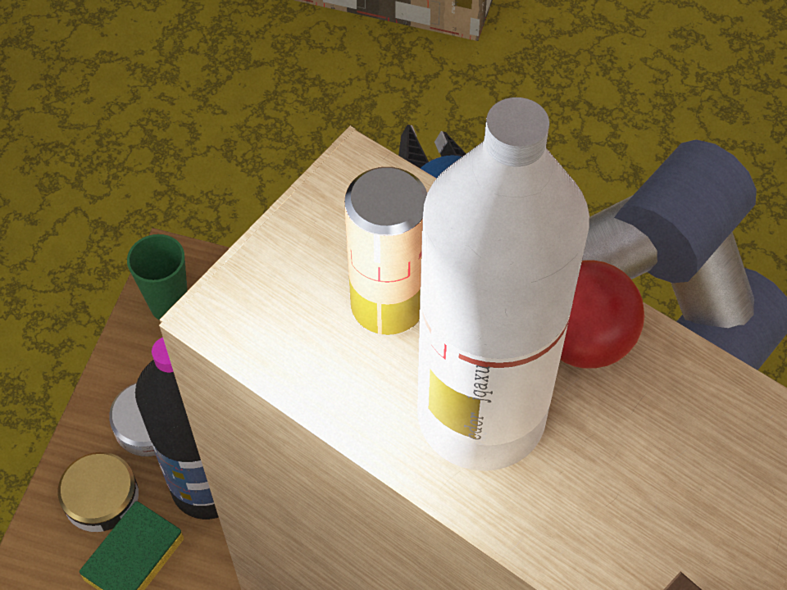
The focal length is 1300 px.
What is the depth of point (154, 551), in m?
1.414
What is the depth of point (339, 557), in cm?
106.5
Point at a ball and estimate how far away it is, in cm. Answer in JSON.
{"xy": [602, 317], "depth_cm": 85.0}
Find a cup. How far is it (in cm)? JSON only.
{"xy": [158, 265], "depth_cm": 157.4}
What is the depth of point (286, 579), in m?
1.242
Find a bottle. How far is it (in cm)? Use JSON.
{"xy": [497, 291], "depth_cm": 67.4}
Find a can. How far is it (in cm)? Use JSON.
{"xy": [97, 491], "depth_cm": 144.2}
